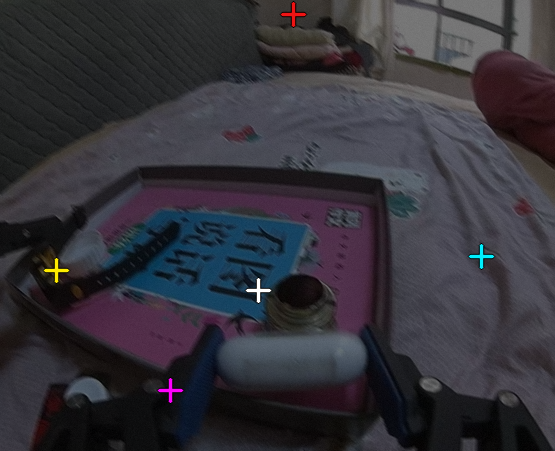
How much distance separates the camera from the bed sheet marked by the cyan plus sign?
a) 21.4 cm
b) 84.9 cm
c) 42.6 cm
a) 21.4 cm
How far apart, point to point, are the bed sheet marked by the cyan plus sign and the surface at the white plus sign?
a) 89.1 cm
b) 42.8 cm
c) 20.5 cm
c) 20.5 cm
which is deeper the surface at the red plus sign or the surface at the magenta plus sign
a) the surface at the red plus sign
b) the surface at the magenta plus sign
a) the surface at the red plus sign
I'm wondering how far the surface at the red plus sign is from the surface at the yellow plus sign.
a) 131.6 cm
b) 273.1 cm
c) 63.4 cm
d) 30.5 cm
b) 273.1 cm
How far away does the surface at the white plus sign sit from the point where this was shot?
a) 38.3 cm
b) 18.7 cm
b) 18.7 cm
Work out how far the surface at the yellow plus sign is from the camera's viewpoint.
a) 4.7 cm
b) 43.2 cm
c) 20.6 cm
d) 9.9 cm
c) 20.6 cm
